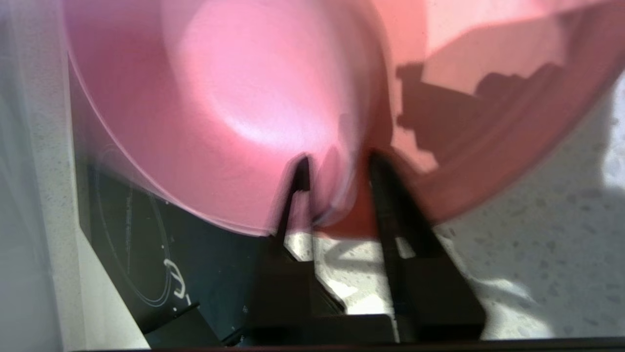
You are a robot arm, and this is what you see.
- Who's farther from the camera here, the surface at 187,253 or the surface at 150,55?
- The surface at 187,253
- depth of the pink bowl at pixel 219,98
I need it in centimetres.
- Around 18.0 cm
- What's the as-the-crow-flies distance from the surface at 135,101 to the pink bowl at pixel 219,98? I need it in centimetres.
- Around 4.5 cm
- What distance is the surface at 196,42 from the camera at? I need it in centimetres.
- Around 17.2 cm
